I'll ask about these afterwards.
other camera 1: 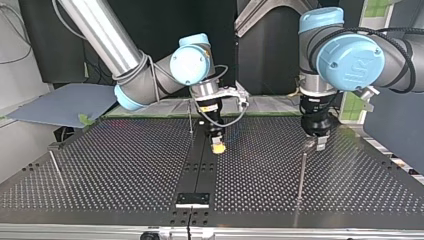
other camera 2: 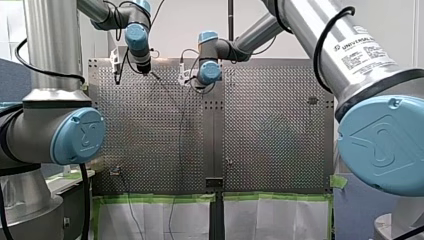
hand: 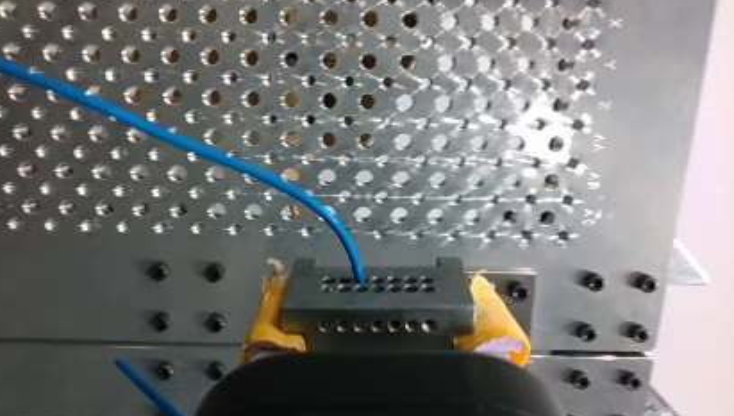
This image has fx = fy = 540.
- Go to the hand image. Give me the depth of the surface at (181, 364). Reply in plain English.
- That's 31 cm.
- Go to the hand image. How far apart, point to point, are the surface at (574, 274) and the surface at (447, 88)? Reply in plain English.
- Just about 13 cm.
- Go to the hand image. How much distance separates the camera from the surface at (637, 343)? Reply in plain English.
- About 31 cm.
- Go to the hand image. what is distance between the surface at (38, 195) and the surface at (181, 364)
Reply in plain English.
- About 12 cm, straight-line.
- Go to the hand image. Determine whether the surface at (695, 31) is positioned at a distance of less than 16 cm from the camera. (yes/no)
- No
